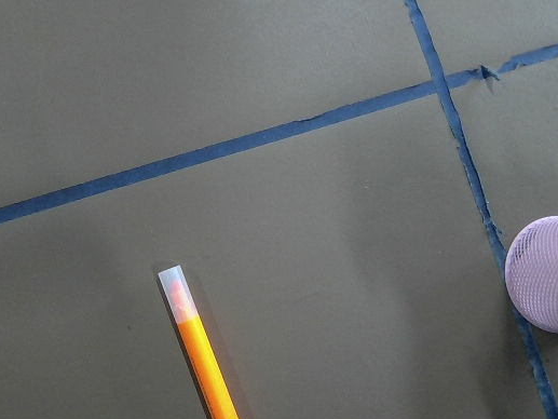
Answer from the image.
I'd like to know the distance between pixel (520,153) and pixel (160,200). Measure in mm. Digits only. 260
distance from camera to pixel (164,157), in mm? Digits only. 339
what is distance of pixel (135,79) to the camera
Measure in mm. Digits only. 343
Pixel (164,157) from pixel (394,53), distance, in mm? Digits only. 181
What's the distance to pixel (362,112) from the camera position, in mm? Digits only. 361
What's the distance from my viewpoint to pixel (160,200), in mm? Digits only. 336
